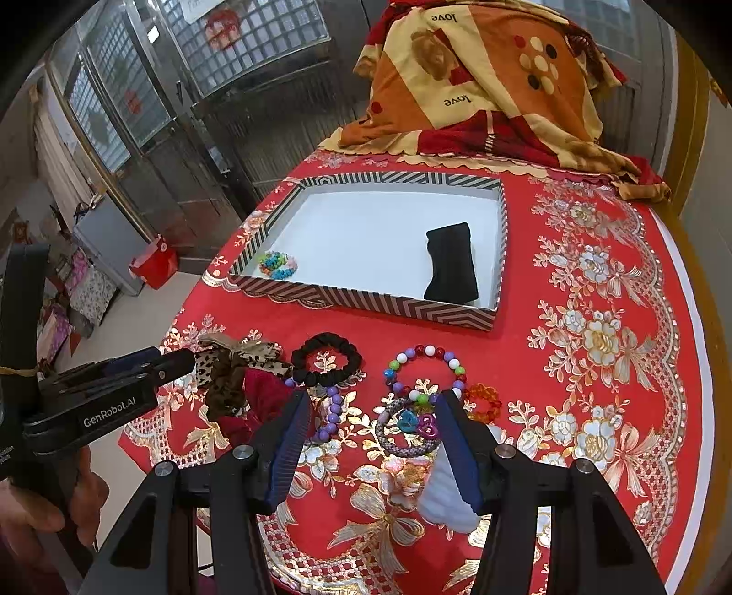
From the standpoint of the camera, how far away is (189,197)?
4.247 feet

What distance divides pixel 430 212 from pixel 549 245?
0.17 m

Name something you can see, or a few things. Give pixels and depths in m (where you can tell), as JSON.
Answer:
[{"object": "multicolour bead bracelet", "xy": [428, 366]}, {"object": "purple bead bracelet", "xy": [332, 412]}, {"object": "black scrunchie", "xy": [327, 357], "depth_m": 0.282}, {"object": "colourful bead bracelet", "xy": [278, 266]}, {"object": "woven charm bracelet", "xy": [407, 426]}, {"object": "leopard bow scrunchie", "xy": [229, 366], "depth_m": 0.290}]

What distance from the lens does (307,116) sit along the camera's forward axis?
75.1 centimetres

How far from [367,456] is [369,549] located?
0.278 ft

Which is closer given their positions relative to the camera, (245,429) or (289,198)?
(245,429)

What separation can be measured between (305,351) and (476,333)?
0.17 m

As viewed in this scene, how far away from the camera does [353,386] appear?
260mm

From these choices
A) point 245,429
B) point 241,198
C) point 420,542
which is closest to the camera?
point 420,542

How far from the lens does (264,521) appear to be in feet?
0.67

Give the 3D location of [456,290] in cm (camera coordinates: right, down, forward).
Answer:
(8.1, -3.1, 25.2)

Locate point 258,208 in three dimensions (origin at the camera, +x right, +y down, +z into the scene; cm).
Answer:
(-20.6, -21.7, 46.9)

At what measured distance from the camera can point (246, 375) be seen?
24.6 centimetres

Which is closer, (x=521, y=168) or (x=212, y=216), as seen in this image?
(x=521, y=168)

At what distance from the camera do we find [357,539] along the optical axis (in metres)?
0.18

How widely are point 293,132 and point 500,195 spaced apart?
33.68 inches

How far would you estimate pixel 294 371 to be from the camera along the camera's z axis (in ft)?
0.82

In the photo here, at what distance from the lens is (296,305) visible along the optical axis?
32.9 centimetres
